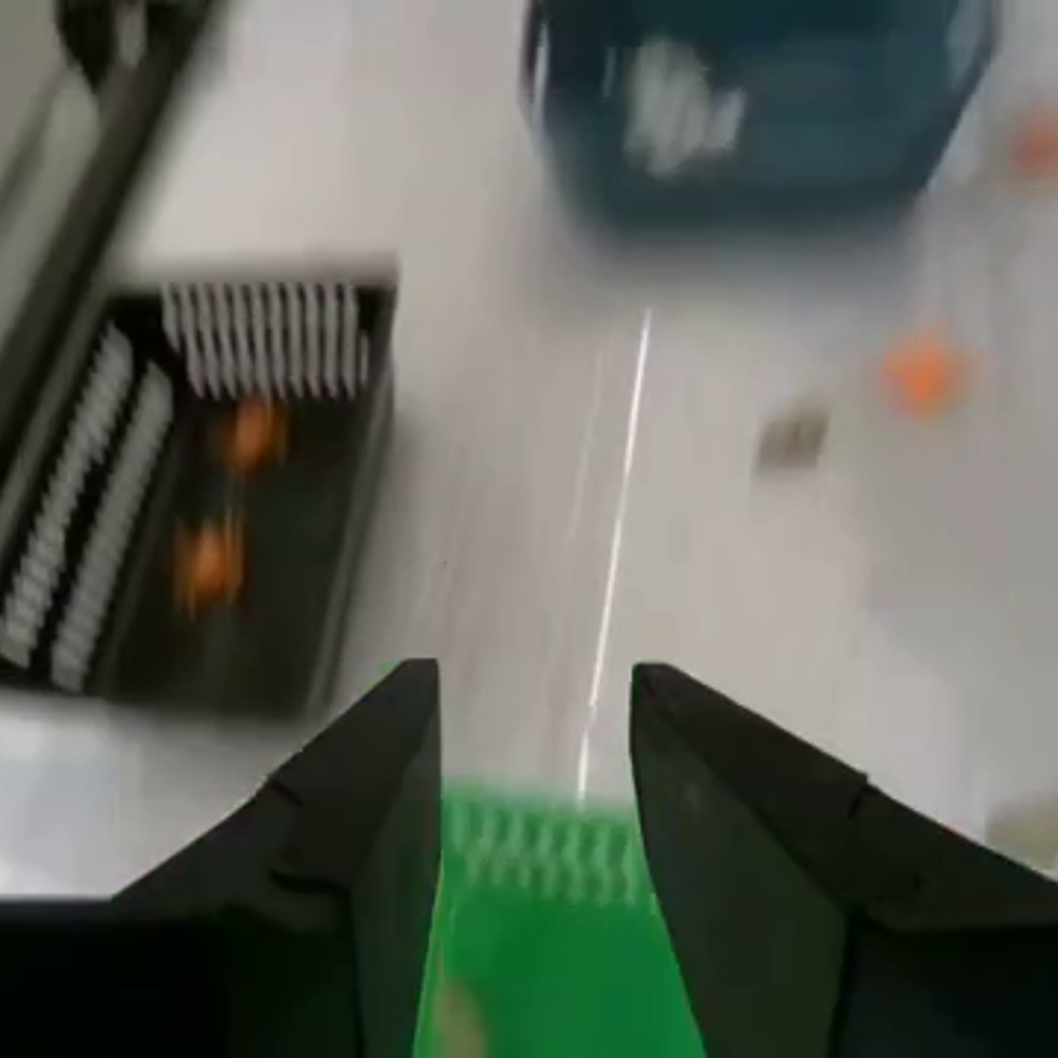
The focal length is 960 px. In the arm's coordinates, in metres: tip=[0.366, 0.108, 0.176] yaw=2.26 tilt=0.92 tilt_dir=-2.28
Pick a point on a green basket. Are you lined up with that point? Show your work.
Green basket: pixel (551, 974)
Where the gripper would land if lowered straight down: (633, 938)
Gap right in the picture ≈ -0.023 m
Gap up in the picture ≈ -0.008 m
Picture right, in the arm's axes = (cos(yaw), sin(yaw)) = (cos(2.26), sin(2.26)) = (-0.636, 0.772)
Picture up, in the arm's axes = (-sin(yaw), cos(yaw)) = (-0.772, -0.636)
Move = gap right × picture right + gap up × picture up = -0.023 × (-0.636, 0.772) + (-0.008) × (-0.772, -0.636) = (0.021, -0.013) m
Goal = tip + move = (0.366, 0.108) + (0.021, -0.013) = (0.387, 0.095) m
Distance to move = √(0.021² + (-0.013)²) = 0.025 m
Lined up (within 0.02 m)? 0.025 ≥ 0.02, so no
